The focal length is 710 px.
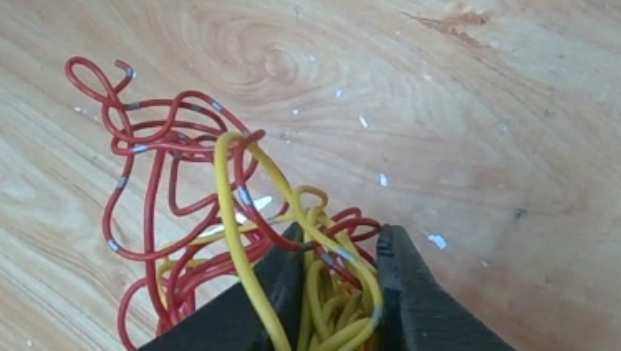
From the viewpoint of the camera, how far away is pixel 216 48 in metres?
0.26

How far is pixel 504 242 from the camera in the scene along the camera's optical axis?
0.676 feet

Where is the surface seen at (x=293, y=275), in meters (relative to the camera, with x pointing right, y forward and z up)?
(-0.002, 0.114, -0.016)

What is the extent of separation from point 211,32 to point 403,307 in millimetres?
188

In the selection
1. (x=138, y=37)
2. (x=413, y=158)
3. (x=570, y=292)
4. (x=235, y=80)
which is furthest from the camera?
(x=138, y=37)

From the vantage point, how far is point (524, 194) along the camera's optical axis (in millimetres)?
207

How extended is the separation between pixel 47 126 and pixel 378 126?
0.13 meters

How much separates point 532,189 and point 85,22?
0.616 feet

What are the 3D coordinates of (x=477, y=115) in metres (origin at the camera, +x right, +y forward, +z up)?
(0.053, 0.218, 0.019)

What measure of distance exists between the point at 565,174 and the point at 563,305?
0.124ft

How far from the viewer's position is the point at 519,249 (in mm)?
204

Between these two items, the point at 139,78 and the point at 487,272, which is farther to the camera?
the point at 139,78

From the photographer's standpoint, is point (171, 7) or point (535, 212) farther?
point (171, 7)

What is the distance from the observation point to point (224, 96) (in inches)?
10.08

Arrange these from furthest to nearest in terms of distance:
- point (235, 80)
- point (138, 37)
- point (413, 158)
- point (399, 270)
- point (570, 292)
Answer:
point (138, 37) → point (235, 80) → point (413, 158) → point (570, 292) → point (399, 270)

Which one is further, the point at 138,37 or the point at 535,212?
the point at 138,37

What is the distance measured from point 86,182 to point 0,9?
0.10 meters

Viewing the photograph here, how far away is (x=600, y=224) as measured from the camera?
197mm

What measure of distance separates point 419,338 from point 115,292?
0.616 feet

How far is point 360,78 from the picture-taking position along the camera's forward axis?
0.24m

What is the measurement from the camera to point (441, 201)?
217 millimetres

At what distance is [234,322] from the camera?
9.5 cm

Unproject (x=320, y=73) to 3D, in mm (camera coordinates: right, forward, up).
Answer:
(4, 243, 35)
